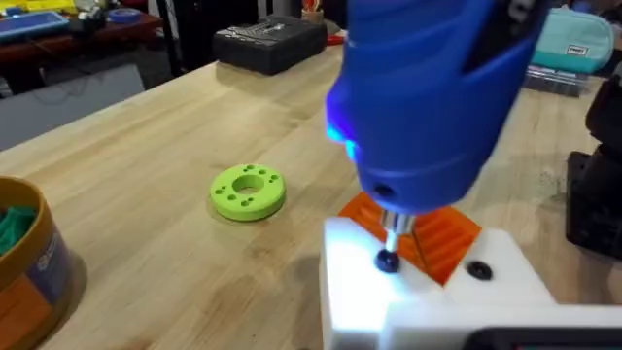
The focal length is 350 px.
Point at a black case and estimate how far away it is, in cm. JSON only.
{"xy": [267, 41], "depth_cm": 72.6}
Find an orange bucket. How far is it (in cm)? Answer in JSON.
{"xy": [24, 272], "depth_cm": 25.0}
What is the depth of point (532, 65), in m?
0.72
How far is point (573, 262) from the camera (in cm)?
36.7
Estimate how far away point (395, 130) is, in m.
0.10
